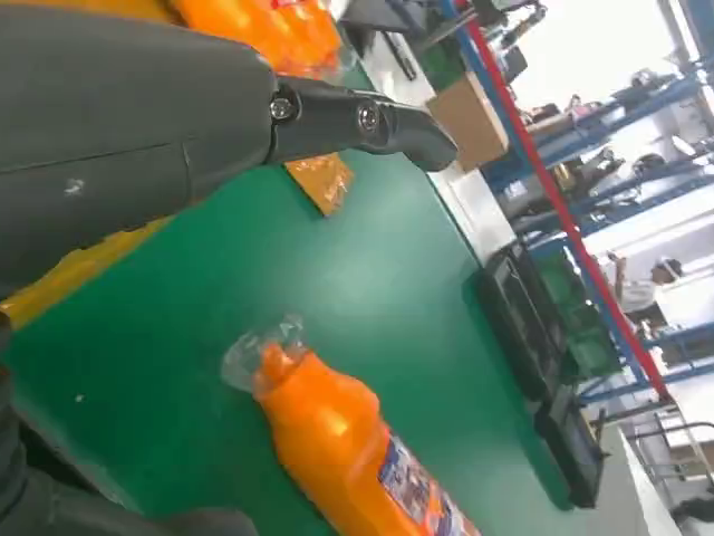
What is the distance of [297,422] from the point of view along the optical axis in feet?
0.956

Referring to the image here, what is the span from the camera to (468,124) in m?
1.116

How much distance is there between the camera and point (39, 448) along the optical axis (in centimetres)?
20.5

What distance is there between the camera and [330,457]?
0.951 ft
